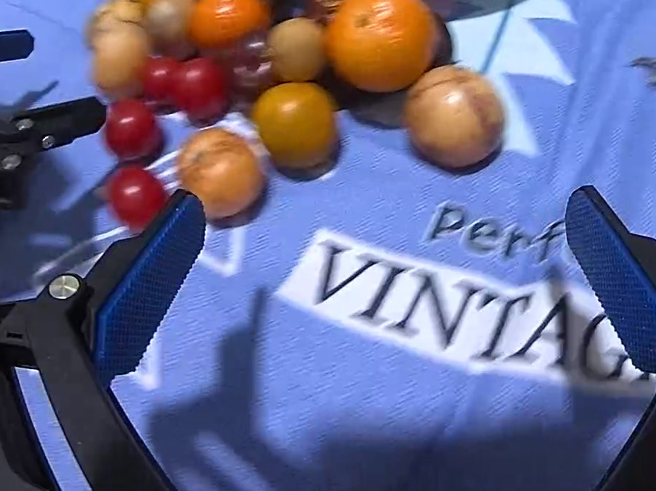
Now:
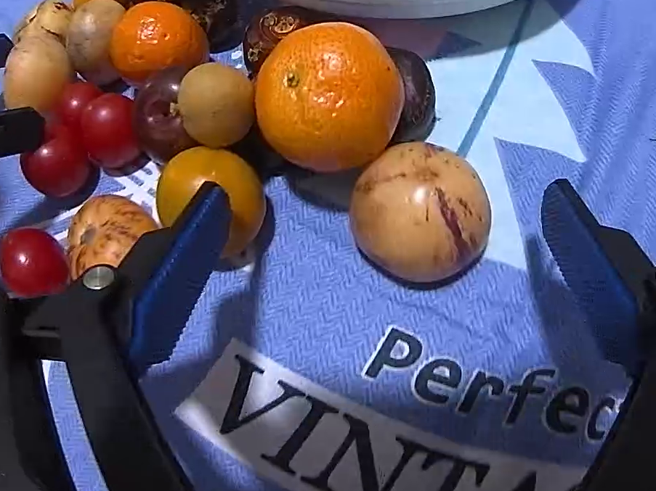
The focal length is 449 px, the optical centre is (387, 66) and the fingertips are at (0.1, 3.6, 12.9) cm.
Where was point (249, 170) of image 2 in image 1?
[328, 94]
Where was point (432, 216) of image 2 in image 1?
[467, 106]
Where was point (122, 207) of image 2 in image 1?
[226, 133]
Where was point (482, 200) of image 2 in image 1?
[500, 102]
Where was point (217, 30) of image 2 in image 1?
[276, 9]
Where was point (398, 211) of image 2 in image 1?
[442, 106]
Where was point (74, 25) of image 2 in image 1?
[152, 12]
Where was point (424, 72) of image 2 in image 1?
[444, 28]
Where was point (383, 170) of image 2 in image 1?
[427, 81]
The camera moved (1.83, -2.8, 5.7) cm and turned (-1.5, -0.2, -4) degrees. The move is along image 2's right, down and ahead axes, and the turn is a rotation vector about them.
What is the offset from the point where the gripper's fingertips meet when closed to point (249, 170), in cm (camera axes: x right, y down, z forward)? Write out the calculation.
Same point in image 1: (328, 94)
Lens distortion: small
With the camera's turn undone = (328, 94) rotated by (1.5, 0.2, 4) degrees = (328, 78)
Parallax in y = 78 − 170 = -92 px
Pixels from centre = 78 − 66 = 12 px
Depth = (focal length × move down − pixels from centre × move ahead) / parallax = (449 × (-2.8) − 12 × 5.7) / (-92) = (-1257.2 − 68.4) / (-92) = -1325.6 / (-92) = 14.4 cm
Right of the camera ≈ -4.7 cm
Down from the camera ≈ 3.5 cm
Offset = (right, down, depth) − fingertips = (-4.7, 3.5, 14.4) − (0.1, 3.6, 12.9) = (-4.8, -0.1, 1.5) cm
Would closing now pinch that exact spot? no
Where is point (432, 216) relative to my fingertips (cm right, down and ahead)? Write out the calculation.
Same point in image 1: (467, 106)
Lens distortion: small
With the camera's turn undone = (467, 106) rotated by (1.5, 0.2, 4) degrees = (466, 100)
Parallax in y = 100 − 216 = -116 px
Pixels from centre = 100 − 66 = 34 px
Depth = (focal length × move down − pixels from centre × move ahead) / parallax = (449 × (-2.8) − 34 × 5.7) / (-116) = (-1257.2 − 193.8) / (-116) = -1451 / (-116) = 12.5 cm
Right of the camera ≈ 1.3 cm
Down from the camera ≈ 4.4 cm
Offset = (right, down, depth) − fingertips = (1.3, 4.4, 12.5) − (0.1, 3.6, 12.9) = (1.2, 0.8, -0.4) cm
Would closing now pinch that exact spot? yes
